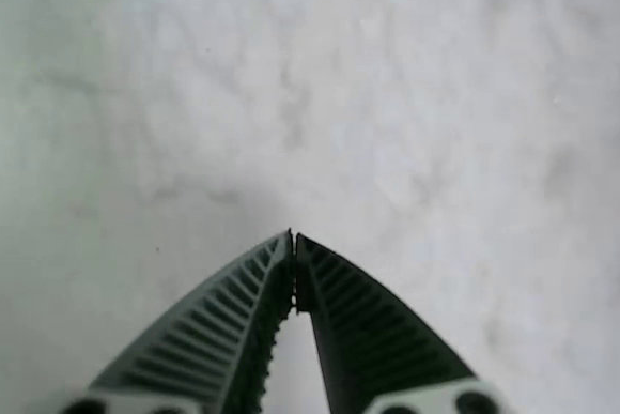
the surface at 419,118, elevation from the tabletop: 0 mm.
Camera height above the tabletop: 144 mm.
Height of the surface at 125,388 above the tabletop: 75 mm.
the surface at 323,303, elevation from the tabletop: 47 mm.
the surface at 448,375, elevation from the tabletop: 62 mm.
